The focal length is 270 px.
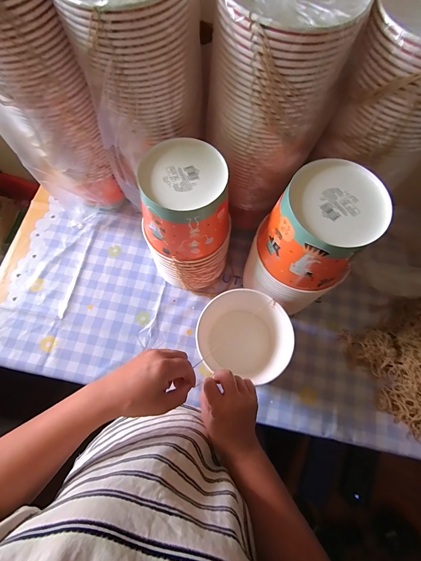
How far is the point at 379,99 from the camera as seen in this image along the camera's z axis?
328 mm

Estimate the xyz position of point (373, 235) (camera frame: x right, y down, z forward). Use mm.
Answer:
(198, -55, 334)

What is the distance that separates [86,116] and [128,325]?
41.1 cm

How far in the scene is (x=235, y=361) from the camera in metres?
0.597

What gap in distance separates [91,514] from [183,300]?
17.55 inches

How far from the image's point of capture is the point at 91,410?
1.038ft

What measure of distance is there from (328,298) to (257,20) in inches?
20.83

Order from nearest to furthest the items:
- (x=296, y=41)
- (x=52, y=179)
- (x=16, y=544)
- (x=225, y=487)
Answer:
(x=16, y=544) → (x=296, y=41) → (x=225, y=487) → (x=52, y=179)

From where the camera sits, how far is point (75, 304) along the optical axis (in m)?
0.628

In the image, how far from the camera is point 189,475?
308 millimetres

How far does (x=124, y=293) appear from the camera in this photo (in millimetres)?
642

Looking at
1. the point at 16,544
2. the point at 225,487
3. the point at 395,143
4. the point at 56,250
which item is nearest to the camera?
the point at 16,544

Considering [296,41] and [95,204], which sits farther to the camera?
[95,204]

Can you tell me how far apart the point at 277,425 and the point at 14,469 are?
17.51 inches

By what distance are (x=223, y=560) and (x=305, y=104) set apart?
0.472 m

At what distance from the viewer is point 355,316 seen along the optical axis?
61.6 cm

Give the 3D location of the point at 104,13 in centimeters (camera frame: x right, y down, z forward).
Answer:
(-11.4, -28.9, 29.7)

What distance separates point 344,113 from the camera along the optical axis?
37.0 centimetres

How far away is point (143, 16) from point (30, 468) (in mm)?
509

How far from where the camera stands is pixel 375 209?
1.146 ft

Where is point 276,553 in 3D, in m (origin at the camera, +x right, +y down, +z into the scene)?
(0.078, 0.325, 0.326)

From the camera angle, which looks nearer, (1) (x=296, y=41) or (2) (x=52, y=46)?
(1) (x=296, y=41)

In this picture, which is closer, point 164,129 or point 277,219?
point 277,219
